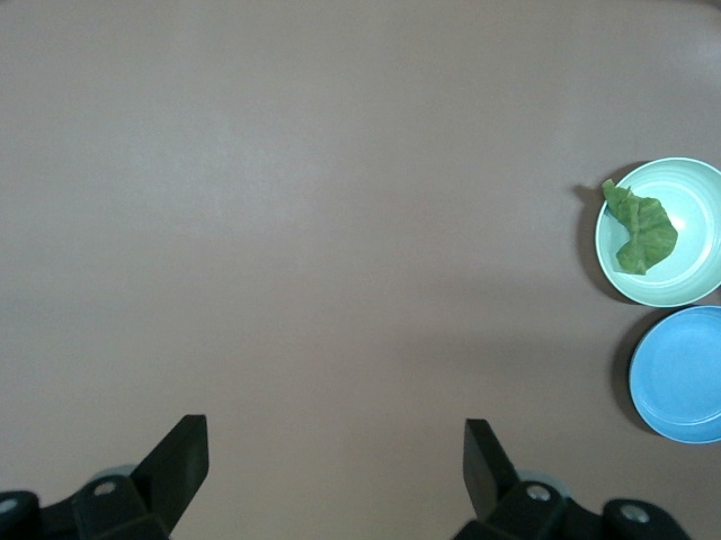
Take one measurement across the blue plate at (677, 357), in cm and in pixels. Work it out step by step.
Real size ~ 18.2 cm
Opposite edges: (675, 313), (675, 440)
Size in pixels = 440 - 313 = 127 px
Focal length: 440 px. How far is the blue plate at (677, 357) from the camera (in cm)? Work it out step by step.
Distance from the camera = focal length * real size / size in pixels = 440 * 18.2 / 127 = 63.1 cm
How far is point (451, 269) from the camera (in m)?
0.606
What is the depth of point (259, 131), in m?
0.585
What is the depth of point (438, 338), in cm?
61.7
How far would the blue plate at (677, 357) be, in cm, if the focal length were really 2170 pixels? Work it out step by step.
Distance from the camera = focal length * real size / size in pixels = 2170 * 18.2 / 127 = 311.0 cm
